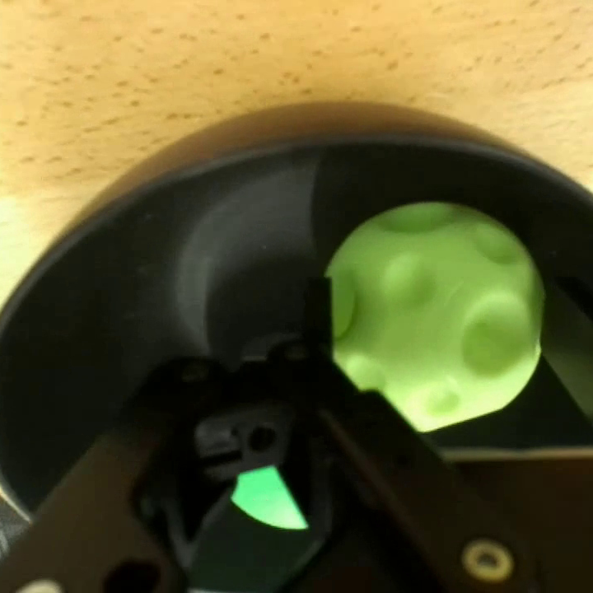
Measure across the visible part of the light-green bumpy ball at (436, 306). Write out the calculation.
True size ≈ 5.9 cm
Endpoints: (427, 202), (448, 426)
Apparent size = √((448 − 427)² + (426 − 202)²) = 225 px
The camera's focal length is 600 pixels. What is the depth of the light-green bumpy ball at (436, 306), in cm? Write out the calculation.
Depth = focal length × true size / apparent size = 600 × 5.9 / 225 = 15.7 cm
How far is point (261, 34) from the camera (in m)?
0.152
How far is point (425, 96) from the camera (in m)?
0.168
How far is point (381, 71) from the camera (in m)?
0.162
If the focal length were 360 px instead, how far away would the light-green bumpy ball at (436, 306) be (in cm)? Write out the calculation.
Depth = focal length × true size / apparent size = 360 × 5.9 / 225 = 9.4 cm
